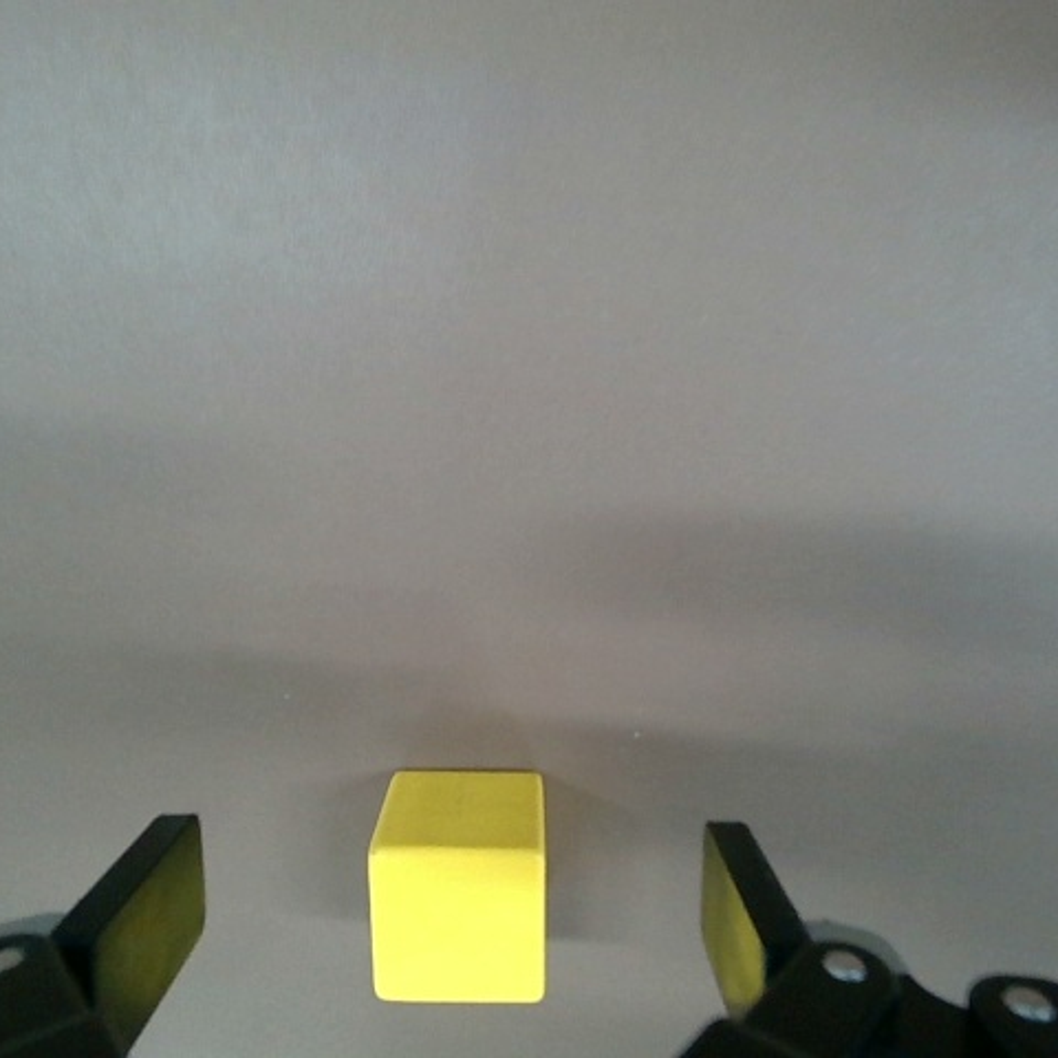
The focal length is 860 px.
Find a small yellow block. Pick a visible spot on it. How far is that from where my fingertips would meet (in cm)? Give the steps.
Where the fingertips would meet: pixel (460, 843), depth ≈ 16.4 cm
Small yellow block: pixel (459, 836), depth ≈ 24.4 cm
Forward = object depth - fingertip depth = 24.4 - 16.4 = 8.0 cm
Right of the fingertips ≈ -0.6 cm
Down from the fingertips ≈ 2.7 cm
Distance = sqrt(forward^2 + right^2 + down^2) = sqrt(8.0^2 + (-0.6)^2 + 2.7^2) = 8.5 cm
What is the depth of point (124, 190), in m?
0.25
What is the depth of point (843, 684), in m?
0.27
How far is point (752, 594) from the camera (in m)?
0.27
